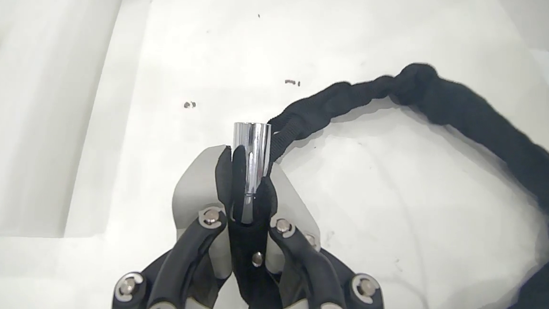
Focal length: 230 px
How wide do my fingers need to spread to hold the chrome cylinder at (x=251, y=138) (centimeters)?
1.6 cm
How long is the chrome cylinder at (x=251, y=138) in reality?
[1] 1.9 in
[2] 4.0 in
1
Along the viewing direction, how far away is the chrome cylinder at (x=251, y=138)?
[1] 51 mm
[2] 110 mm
2
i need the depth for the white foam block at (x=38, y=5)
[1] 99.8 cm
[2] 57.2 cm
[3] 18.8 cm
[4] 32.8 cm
3
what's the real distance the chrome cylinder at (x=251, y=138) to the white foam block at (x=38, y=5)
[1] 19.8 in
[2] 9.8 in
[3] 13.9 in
2
